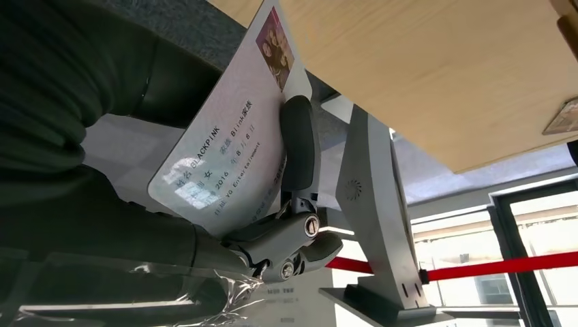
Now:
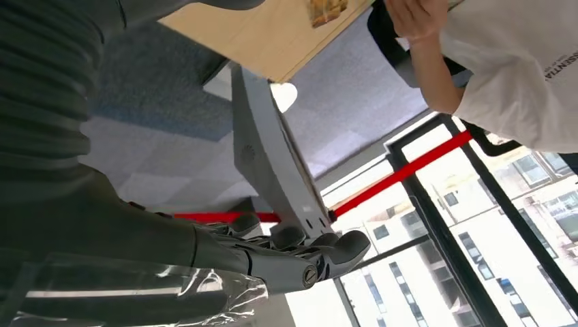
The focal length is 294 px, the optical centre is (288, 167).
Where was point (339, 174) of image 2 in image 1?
[425, 211]
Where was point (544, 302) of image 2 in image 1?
out of view
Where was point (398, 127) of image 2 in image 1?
[513, 181]
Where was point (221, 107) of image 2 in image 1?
[331, 124]
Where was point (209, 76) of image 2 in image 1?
[329, 96]
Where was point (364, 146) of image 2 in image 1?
[465, 190]
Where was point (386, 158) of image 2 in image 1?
[487, 209]
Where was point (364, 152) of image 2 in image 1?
[464, 195]
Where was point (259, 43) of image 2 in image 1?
[465, 141]
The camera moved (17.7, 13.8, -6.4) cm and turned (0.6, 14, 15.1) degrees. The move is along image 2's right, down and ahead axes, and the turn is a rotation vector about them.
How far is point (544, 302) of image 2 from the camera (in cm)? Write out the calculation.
In image 1: out of view, so can't triangulate
Estimated depth ≈ 266.1 cm
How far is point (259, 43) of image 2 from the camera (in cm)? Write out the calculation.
In image 1: (465, 141)
Lens distortion: small
Corrected for the turn = (465, 141) rotated by (-0.6, -14, -15.1) degrees = (368, 115)
Parallax in x = 368 - 259 = 109 px
Pixels from centre = 368 - 288 = 80 px
Depth = (focal length · move right - pixels from centre · move ahead) / parallax = (294 · 17.7 - 80 · (-6.4)) / 109 = (5203.8 - (-512)) / 109 = 5715.8 / 109 = 52.4 cm
